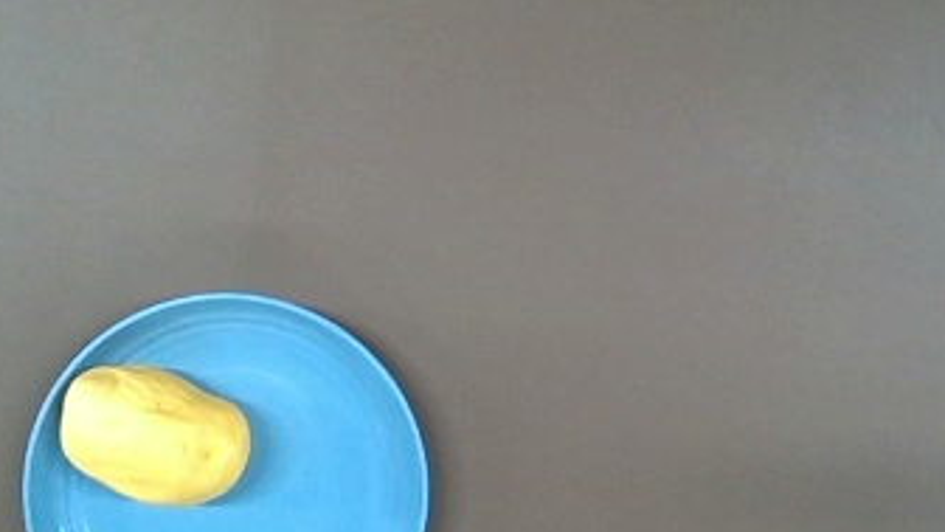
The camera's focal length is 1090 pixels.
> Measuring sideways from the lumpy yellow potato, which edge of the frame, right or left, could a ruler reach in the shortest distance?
left
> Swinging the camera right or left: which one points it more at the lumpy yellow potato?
left
